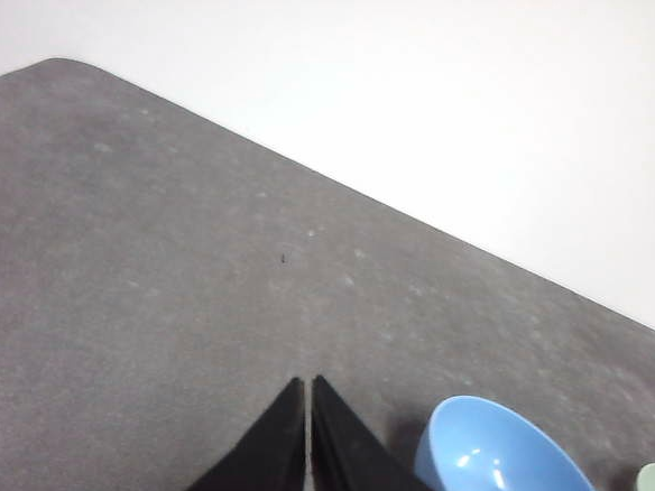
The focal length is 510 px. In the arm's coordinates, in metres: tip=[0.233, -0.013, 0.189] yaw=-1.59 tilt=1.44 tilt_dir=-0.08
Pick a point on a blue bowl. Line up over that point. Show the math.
Blue bowl: pixel (508, 470)
Spot straight below the gripper: below the image
Gap right in the image ≈ 0.224 m
Gap up in the image ≈ 0.163 m
Image right, in the arm's axes = (cos(yaw), sin(yaw)) = (cos(-1.59), sin(-1.59)) = (-0.019, -1.000)
Image up, in the arm's axes = (-sin(yaw), cos(yaw)) = (1.000, -0.019)
Move = gap right · image right + gap up · image up = 0.224 · (-0.019, -1.000) + 0.163 · (1.000, -0.019) = (0.159, -0.227) m
New position = tip + move = (0.233, -0.013) + (0.159, -0.227) = (0.392, -0.240) m
Distance to move = √(0.159² + (-0.227)²) = 0.277 m
Lined up already (within 0.02 m)? 0.277 ≥ 0.02, so no
